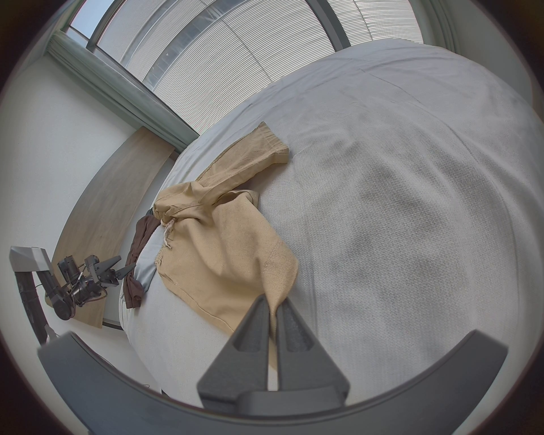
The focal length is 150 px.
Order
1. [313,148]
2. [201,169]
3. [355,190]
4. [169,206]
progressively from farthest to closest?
[201,169] → [169,206] → [313,148] → [355,190]

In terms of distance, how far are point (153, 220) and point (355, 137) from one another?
2.170 ft

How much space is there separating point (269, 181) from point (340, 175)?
0.113 metres

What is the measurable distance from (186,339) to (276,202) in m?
0.266

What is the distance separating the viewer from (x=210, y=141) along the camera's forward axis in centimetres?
66.2

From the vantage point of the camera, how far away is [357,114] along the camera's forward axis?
18.8 centimetres

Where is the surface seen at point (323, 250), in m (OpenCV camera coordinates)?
(0.051, 0.031, 0.136)

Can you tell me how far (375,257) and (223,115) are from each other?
1.382 m

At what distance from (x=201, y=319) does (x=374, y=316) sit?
0.720 feet

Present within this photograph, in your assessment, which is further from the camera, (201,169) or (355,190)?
(201,169)

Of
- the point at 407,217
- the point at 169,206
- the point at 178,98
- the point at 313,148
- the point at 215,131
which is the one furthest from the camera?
the point at 178,98

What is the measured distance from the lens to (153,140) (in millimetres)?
984

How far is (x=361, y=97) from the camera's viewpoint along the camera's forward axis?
206 millimetres

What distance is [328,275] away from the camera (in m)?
0.123

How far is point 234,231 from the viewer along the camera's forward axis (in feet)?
0.502

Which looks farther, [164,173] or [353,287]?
[164,173]

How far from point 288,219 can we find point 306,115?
24.7 centimetres

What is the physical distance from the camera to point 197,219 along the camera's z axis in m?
0.267

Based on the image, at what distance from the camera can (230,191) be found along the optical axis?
21.4cm

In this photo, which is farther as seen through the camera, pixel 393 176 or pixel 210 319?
pixel 210 319

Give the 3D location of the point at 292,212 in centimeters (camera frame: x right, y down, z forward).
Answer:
(2.6, -0.7, 17.9)

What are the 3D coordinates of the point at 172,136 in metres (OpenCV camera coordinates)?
(-0.875, -0.719, 1.046)

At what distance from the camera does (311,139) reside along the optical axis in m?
0.220
